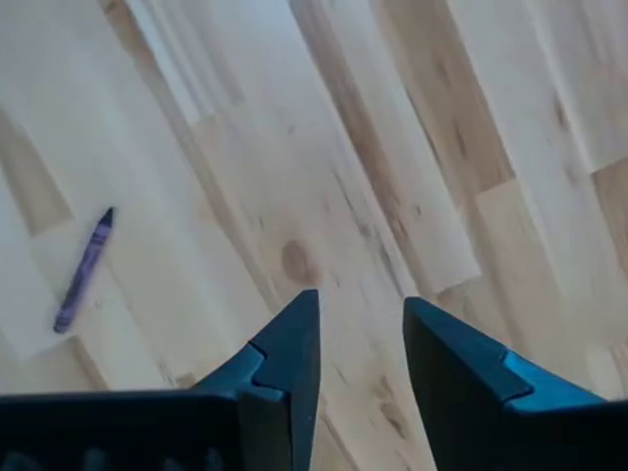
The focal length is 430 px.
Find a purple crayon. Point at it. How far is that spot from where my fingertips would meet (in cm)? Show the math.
Where the fingertips would meet: pixel (371, 312), depth ≈ 10.9 cm
Purple crayon: pixel (69, 306), depth ≈ 28.3 cm
Ahead = object depth - fingertip depth = 28.3 - 10.9 = 17.4 cm
Right of the fingertips ≈ -18.4 cm
Down from the fingertips ≈ 2.6 cm
Distance = √(ahead² + right² + down²) = √(17.4² + (-18.4)² + 2.6²) = 25.5 cm
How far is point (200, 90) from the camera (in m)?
0.27
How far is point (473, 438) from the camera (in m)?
0.07
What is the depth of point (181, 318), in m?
0.29
